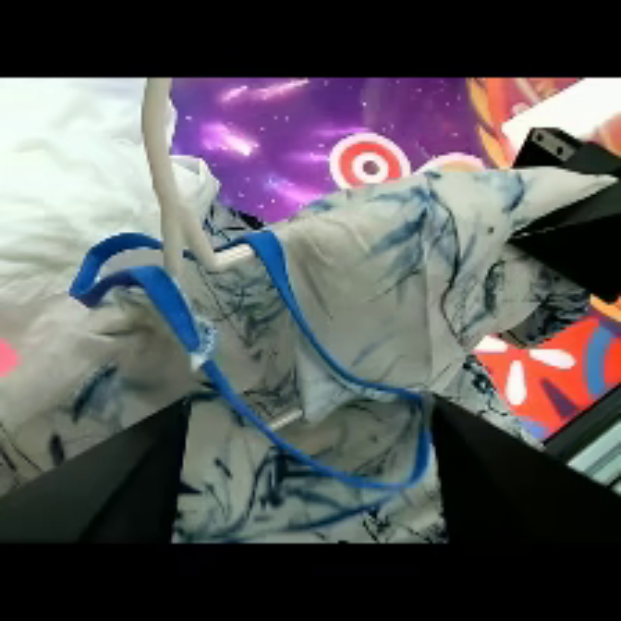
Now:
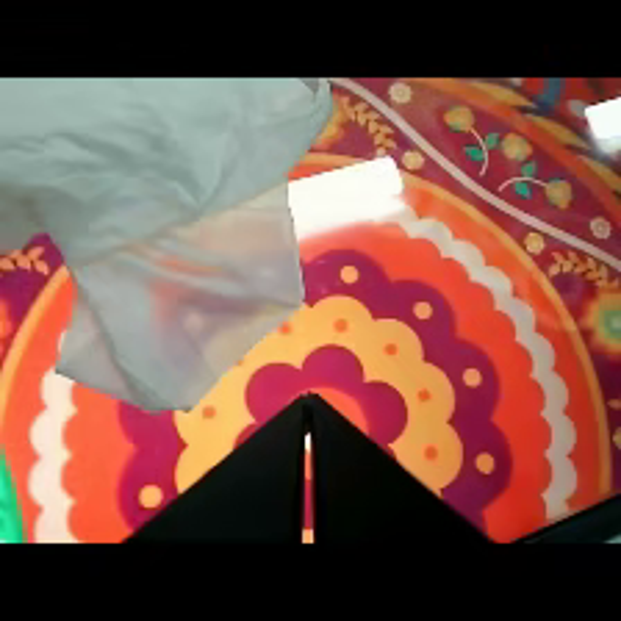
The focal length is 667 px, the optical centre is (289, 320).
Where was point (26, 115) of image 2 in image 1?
out of view
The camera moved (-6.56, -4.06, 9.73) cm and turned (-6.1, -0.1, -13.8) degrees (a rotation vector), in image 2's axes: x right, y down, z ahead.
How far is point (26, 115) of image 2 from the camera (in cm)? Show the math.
Match in image 1: out of view, so can't triangulate
Depth by eye ≈ 45.0 cm
